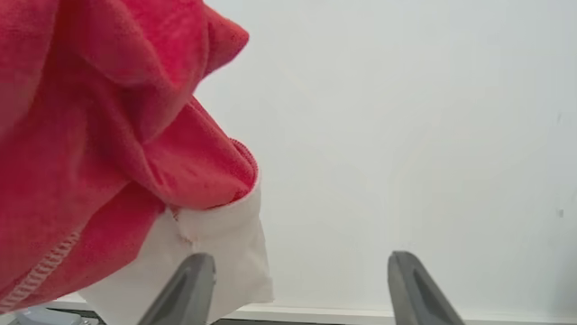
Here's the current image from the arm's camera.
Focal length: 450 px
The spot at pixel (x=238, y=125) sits 700mm from the camera.
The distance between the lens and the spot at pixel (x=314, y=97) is 645mm.
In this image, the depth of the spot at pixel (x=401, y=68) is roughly 591mm.
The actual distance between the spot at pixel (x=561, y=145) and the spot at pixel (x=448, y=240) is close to 195mm.
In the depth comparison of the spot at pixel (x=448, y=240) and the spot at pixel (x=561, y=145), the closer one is the spot at pixel (x=561, y=145).
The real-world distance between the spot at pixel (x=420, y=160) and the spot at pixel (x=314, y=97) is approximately 173mm.
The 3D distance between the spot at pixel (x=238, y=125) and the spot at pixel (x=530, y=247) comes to 469mm.
